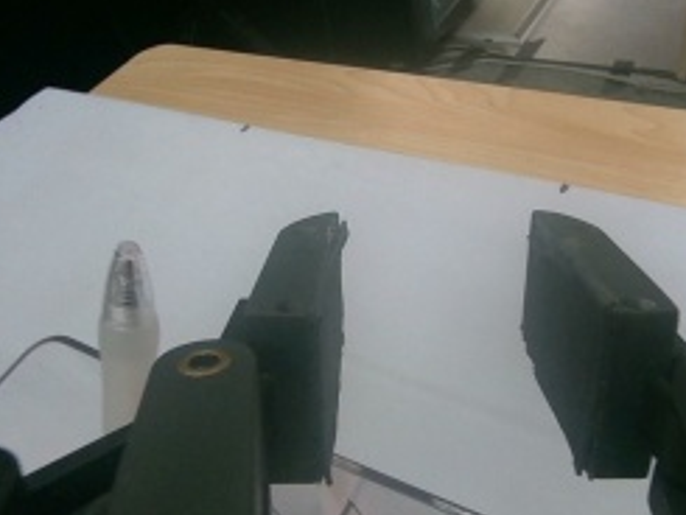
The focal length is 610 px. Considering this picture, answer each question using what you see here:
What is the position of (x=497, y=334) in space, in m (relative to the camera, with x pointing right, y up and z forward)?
(0.063, -0.031, 0.243)

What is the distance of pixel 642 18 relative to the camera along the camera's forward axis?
5.375 feet

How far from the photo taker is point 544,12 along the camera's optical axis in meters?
1.761

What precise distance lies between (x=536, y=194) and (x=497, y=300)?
67 millimetres

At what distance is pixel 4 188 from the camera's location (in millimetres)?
404

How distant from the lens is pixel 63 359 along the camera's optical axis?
15.3 cm

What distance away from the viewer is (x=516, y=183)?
299 millimetres

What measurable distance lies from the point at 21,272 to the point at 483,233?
0.247 metres

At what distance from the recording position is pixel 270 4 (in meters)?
1.375

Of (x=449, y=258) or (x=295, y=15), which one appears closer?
(x=449, y=258)

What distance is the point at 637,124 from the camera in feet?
1.111

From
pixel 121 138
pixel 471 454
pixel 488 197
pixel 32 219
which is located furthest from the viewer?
pixel 121 138

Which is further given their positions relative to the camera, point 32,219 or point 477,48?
point 477,48

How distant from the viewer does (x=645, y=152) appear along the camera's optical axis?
0.322 metres

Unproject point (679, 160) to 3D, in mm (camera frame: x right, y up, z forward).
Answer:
(180, 52, 312)

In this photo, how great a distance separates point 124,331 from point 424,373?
0.465 feet

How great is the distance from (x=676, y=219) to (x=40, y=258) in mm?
326

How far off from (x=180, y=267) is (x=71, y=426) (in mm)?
162

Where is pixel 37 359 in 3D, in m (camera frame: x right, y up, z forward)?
(-0.073, -0.025, 0.152)

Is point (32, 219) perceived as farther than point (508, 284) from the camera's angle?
Yes

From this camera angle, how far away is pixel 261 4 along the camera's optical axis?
1373 millimetres

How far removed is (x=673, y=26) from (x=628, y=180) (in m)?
1.579

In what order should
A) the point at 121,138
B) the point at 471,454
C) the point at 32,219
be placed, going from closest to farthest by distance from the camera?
the point at 471,454, the point at 32,219, the point at 121,138
